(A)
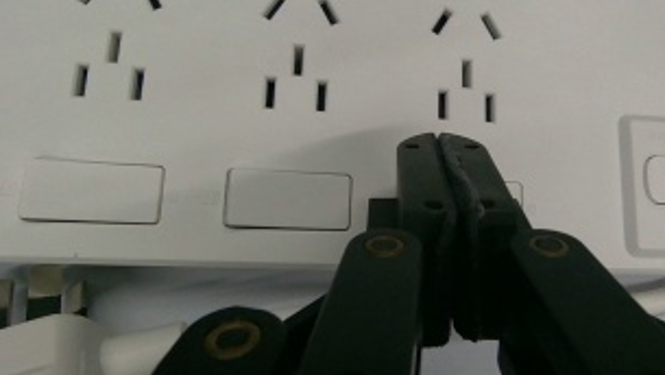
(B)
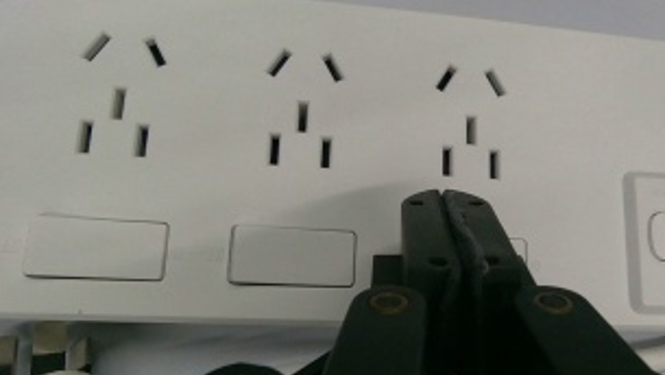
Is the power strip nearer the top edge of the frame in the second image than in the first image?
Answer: No.
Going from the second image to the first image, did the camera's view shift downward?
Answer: Yes.
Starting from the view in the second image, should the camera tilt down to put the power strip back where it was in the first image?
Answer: Yes.
